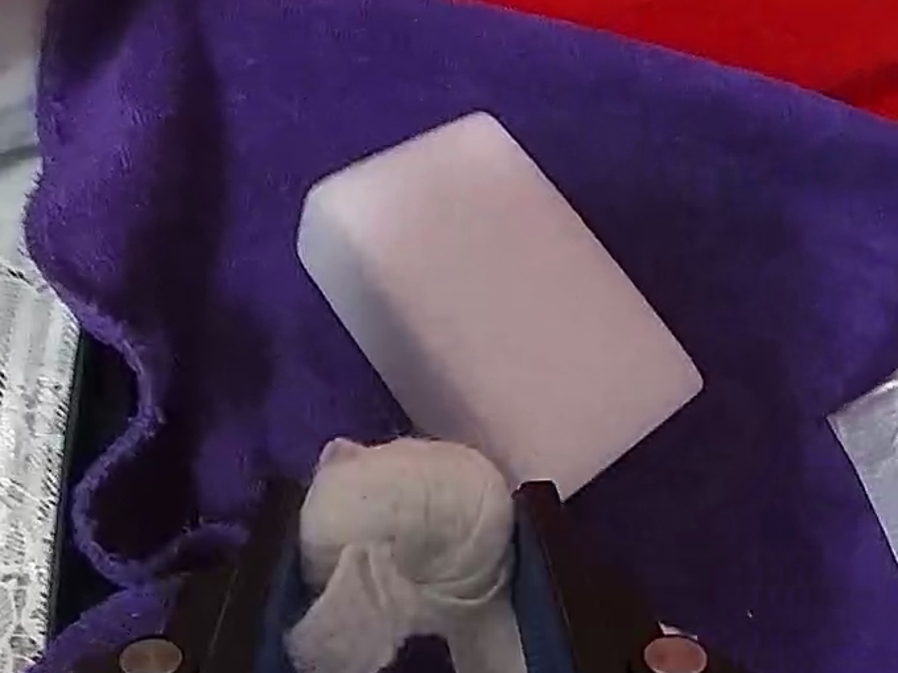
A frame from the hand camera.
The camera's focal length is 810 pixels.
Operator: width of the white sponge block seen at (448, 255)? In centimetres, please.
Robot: 5.4 centimetres.
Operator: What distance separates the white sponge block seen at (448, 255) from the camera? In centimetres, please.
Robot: 16.2 centimetres.
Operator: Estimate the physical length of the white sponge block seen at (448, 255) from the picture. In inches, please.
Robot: 3.1 inches.
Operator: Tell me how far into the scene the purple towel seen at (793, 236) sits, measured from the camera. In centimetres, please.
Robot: 23.1 centimetres.
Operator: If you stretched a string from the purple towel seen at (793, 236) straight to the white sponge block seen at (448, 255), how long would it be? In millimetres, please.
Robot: 131 millimetres.
